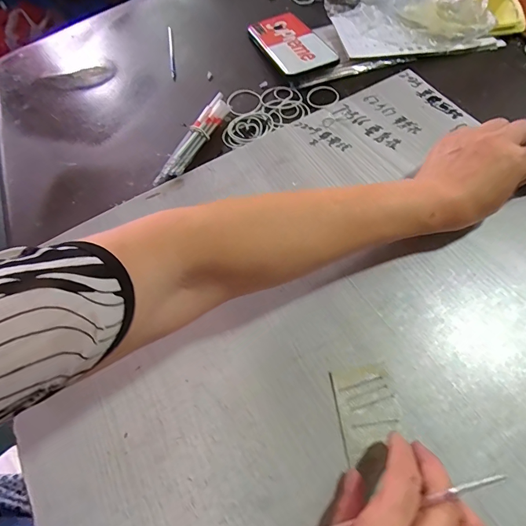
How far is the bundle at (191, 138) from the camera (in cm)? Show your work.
Endpoints: (223, 98), (154, 186)
Actual span ~ 13.5 cm
Span in the image = sqrt((223 - 154)**2 + (186 - 98)**2) = 112 px
Focal length ~ 380 px
Distance from the camera = focal length * actual span / span in the image = 380 * 13.5 / 112 = 45.8 cm
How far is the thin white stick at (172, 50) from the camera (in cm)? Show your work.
Endpoints: (169, 26), (174, 81)
Actual span ~ 8.1 cm
Span in the image = sqrt((174 - 169)**2 + (81 - 26)**2) = 55 px
Distance from the camera = focal length * actual span / span in the image = 380 * 8.1 / 55 = 56.0 cm
